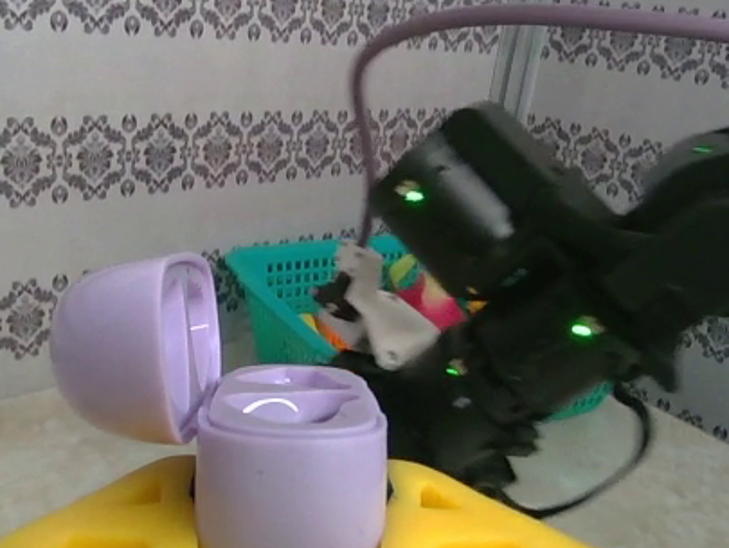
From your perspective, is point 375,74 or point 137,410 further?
point 375,74

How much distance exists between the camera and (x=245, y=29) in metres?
0.611

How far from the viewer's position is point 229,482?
6.8 cm

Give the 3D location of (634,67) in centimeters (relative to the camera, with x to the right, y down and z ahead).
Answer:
(28.5, -21.9, 77.6)

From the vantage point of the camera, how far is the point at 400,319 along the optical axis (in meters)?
0.379

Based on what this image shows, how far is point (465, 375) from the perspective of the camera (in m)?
0.312

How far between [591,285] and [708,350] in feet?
1.842

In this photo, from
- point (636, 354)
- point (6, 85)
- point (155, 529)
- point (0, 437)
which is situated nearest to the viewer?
point (155, 529)

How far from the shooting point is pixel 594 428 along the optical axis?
67.9cm

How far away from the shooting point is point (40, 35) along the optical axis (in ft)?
1.613

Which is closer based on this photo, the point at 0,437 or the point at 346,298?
the point at 346,298

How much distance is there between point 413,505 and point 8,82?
512 mm

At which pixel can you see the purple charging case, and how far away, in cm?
(288,520), 6.8 cm

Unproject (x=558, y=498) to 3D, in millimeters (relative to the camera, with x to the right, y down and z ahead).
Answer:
(149, 174, 575)

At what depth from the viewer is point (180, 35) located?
22.40 inches

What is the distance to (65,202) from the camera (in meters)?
0.551

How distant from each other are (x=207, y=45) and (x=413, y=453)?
1.347ft

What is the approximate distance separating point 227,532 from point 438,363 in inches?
10.13
